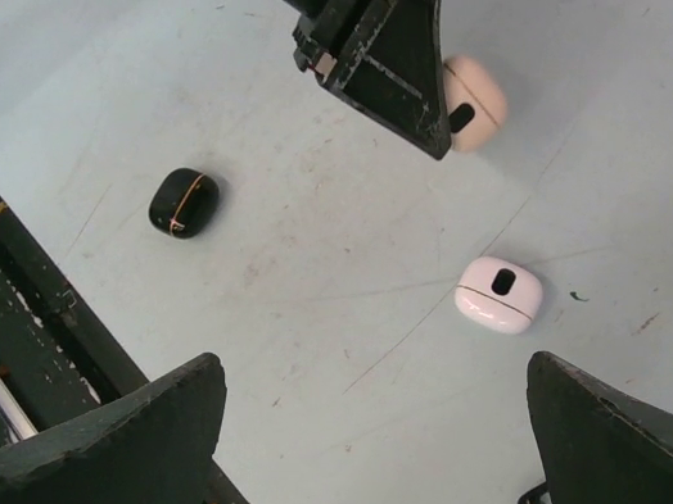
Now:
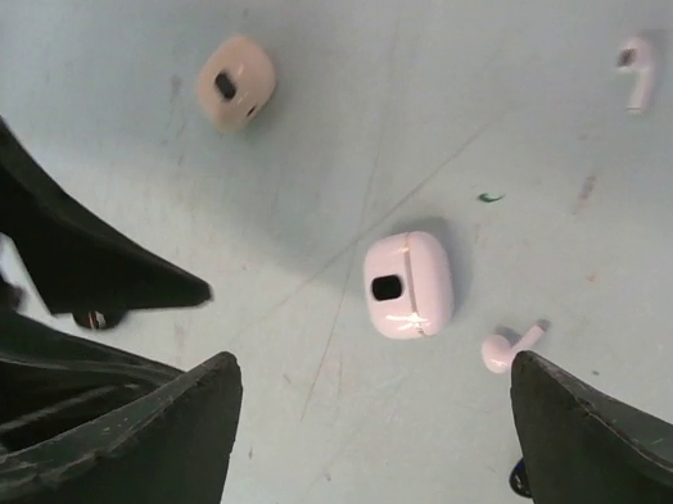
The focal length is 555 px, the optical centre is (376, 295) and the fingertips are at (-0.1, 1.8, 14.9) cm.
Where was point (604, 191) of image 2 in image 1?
[657, 330]
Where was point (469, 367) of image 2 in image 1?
[512, 410]
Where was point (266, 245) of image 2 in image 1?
[379, 243]
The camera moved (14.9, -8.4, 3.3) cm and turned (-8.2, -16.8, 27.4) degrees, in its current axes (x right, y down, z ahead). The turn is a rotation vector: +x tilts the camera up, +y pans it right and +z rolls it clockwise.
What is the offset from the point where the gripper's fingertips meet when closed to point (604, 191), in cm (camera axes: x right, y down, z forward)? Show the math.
Match in image 1: (657, 330)
Lens distortion: small
With the camera's turn undone = (657, 330) rotated by (8.2, 16.8, -27.4) degrees = (866, 39)
Shift in x = 866 - 604 = 262 px
Pixels from centre = 866 - 376 = 490 px
Depth = (focal length · move right - pixels from centre · move ahead) / shift = (555 · 14.9 - 490 · 3.3) / 262 = (8269.5 - 1617) / 262 = 6652.5 / 262 = 25.4 cm
Right of the camera = (x - centre x) · depth / focal length = (604 - 376) · 25.4 / 555 = 10.4 cm
Down from the camera = (y - centre y) · depth / focal length = (191 - 295) · 25.4 / 555 = -4.8 cm
From the fingertips = (right, down, depth) - fingertips = (10.4, -4.8, 25.4) - (-0.1, 1.8, 14.9) = (10.5, -6.6, 10.5) cm
If I closed now, would that point be between the fingertips? no
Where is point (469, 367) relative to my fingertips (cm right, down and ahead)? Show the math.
Match in image 1: (512, 410)
Lens distortion: small
With the camera's turn undone = (512, 410) rotated by (8.2, 16.8, -27.4) degrees = (720, 215)
Shift in x = 720 - 469 = 251 px
Pixels from centre = 720 - 376 = 344 px
Depth = (focal length · move right - pixels from centre · move ahead) / shift = (555 · 14.9 - 344 · 3.3) / 251 = (8269.5 - 1135.2) / 251 = 7134.3 / 251 = 28.4 cm
Right of the camera = (x - centre x) · depth / focal length = (469 - 376) · 28.4 / 555 = 4.8 cm
Down from the camera = (y - centre y) · depth / focal length = (367 - 295) · 28.4 / 555 = 3.7 cm
From the fingertips = (right, down, depth) - fingertips = (4.8, 3.7, 28.4) - (-0.1, 1.8, 14.9) = (4.9, 1.9, 13.5) cm
If I closed now, would that point be between the fingertips? no
